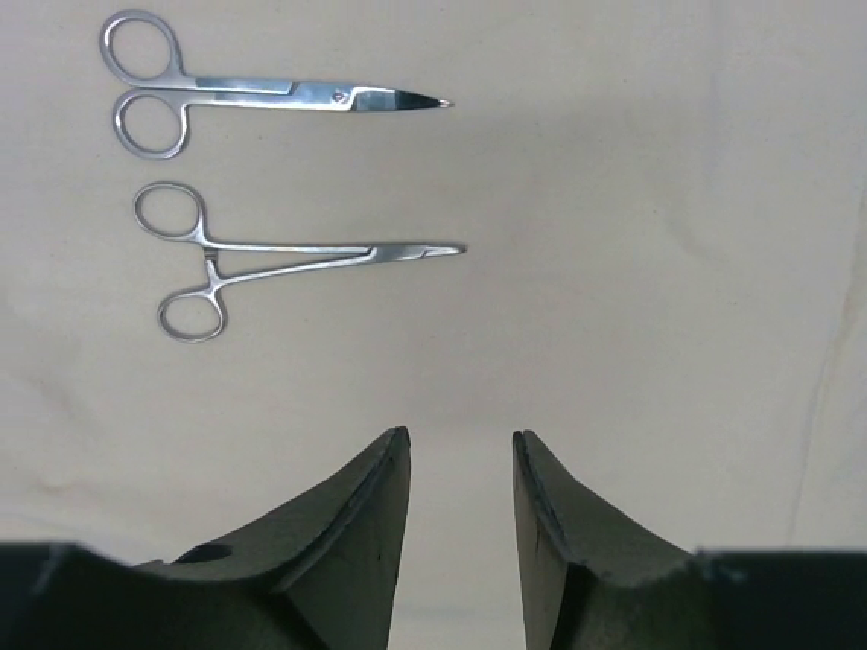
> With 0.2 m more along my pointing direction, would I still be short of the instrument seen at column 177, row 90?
no
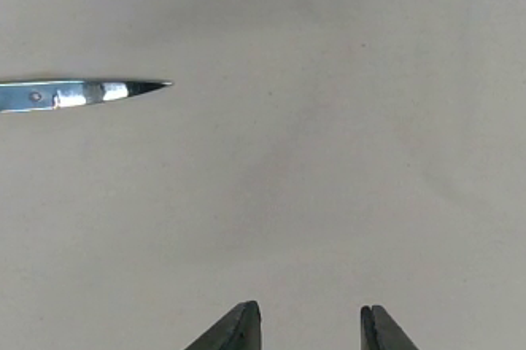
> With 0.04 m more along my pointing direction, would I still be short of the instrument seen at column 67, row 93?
yes
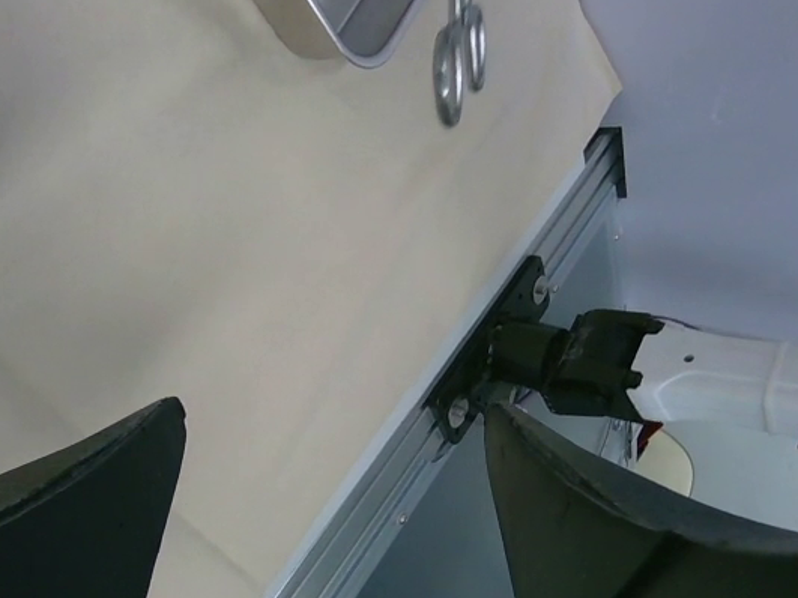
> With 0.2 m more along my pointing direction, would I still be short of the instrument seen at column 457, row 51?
yes
